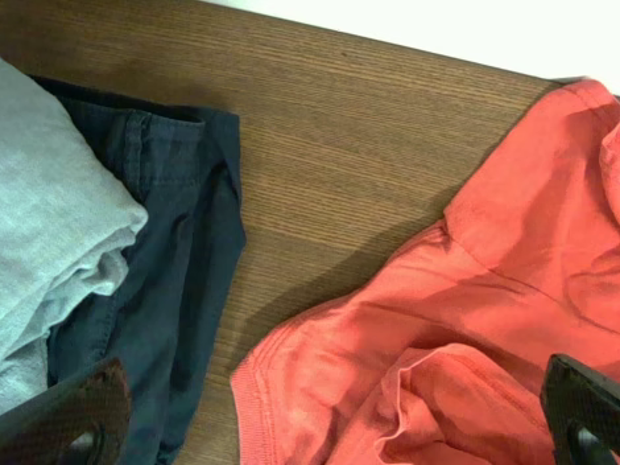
Input: how far ahead along the gripper direction is the orange cloth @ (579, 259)
Give it in millimetres. Don't use digits.
Output: one hundred seventy-seven millimetres
Input: Could you tell me how far to the left or right the pale grey garment @ (28, 215) is from the fingers (millimetres)? Don't use digits.
Output: left one hundred forty-two millimetres
Input: Gripper-to-navy garment @ (166, 147) alignment offset, please. Give it in millimetres. Don't use digits.
Output: left ninety-six millimetres and up eight millimetres
